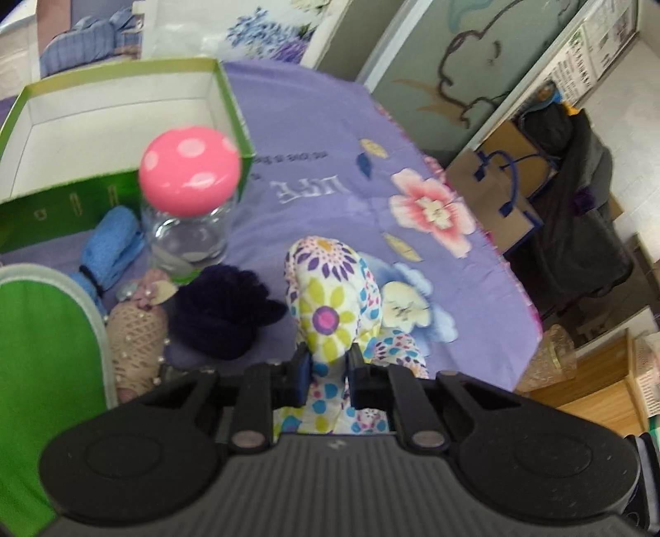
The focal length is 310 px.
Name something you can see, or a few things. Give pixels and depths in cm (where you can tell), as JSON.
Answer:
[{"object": "blue cloth", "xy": [111, 243], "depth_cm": 18.5}, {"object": "pink spotted lid", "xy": [189, 169], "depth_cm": 14.7}, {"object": "purple flowered cloth", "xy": [313, 165], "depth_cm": 37.8}, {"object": "open green box", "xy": [123, 120], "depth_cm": 26.9}, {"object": "floral oven mitt", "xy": [330, 306], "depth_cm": 13.0}, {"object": "glass jar", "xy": [185, 231]}]

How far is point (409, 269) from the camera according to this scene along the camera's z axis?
1.166 feet

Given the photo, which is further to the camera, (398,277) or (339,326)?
(398,277)

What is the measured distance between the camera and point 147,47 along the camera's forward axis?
286 mm

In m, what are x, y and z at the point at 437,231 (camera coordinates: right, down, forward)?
(0.138, -0.062, 0.423)

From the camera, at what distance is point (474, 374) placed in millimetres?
306

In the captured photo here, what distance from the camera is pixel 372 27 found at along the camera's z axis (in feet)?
1.573

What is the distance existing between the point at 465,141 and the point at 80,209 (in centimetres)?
133.3

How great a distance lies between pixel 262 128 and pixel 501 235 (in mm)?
955

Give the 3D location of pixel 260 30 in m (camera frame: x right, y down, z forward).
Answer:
(-0.128, -0.392, 0.368)

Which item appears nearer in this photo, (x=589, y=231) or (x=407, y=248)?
(x=407, y=248)

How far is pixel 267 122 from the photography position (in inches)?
14.93

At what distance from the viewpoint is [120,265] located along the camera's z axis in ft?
0.644

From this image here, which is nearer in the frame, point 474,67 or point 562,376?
point 474,67

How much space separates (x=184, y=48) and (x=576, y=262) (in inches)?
54.23

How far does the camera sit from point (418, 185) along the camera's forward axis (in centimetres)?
46.2

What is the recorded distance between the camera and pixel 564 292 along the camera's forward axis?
1.046 m

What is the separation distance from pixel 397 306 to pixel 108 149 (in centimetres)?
35.8
